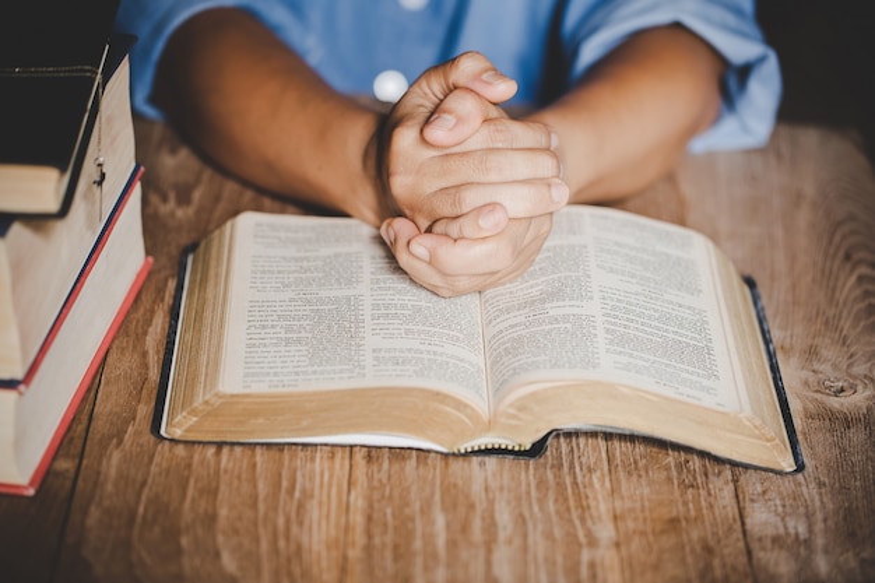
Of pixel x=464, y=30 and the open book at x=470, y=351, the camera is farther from pixel x=464, y=30.
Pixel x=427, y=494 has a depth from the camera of 61.0 centimeters.
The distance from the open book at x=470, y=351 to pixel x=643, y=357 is 8.3 centimeters.
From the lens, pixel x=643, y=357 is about 63.5 centimeters away.
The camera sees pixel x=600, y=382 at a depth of 61.8 centimeters.
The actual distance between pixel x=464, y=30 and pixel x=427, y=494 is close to 36.2 centimeters.
